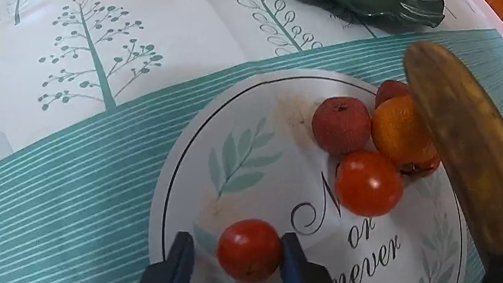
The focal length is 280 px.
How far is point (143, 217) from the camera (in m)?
0.13
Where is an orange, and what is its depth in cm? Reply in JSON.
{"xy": [399, 135], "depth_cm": 11.3}
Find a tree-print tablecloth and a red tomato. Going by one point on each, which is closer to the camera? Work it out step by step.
Tree-print tablecloth: pixel (87, 52), depth ≈ 16.0 cm
Red tomato: pixel (250, 257), depth ≈ 10.7 cm
Compare the depths: 10.7 < 16.0
Closer to the camera: red tomato
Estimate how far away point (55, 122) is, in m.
0.14
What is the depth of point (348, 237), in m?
0.14
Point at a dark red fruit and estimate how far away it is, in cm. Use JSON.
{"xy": [342, 128], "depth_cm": 12.9}
